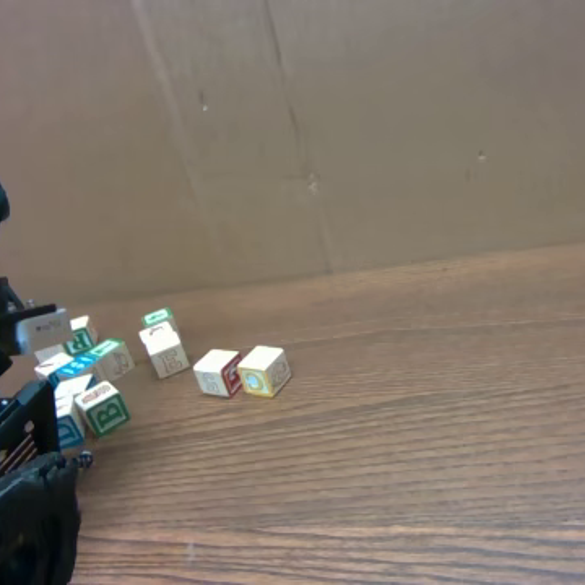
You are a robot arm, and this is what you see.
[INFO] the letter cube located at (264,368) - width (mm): 42
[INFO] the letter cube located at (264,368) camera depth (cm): 43.2
